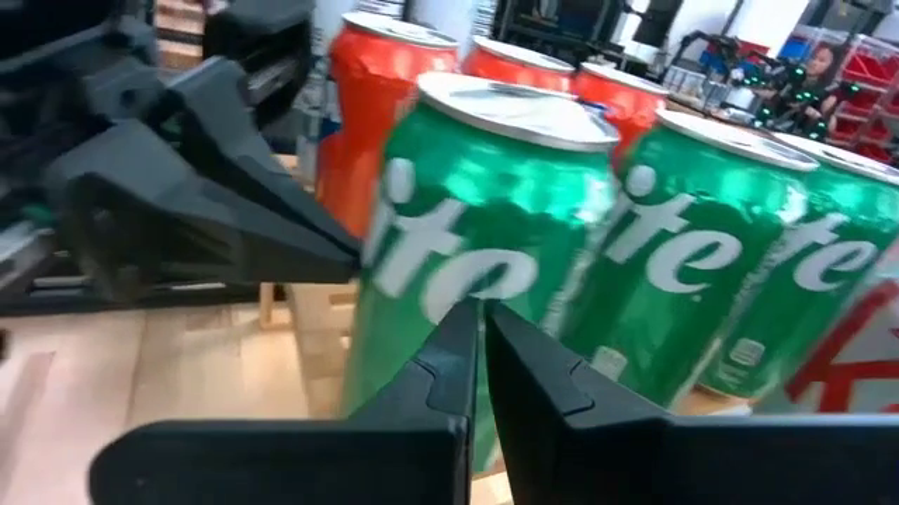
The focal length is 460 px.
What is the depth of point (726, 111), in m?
2.947
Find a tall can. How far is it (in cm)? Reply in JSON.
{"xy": [497, 190], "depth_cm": 10.6}
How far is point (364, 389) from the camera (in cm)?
14.4
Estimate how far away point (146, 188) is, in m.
0.126
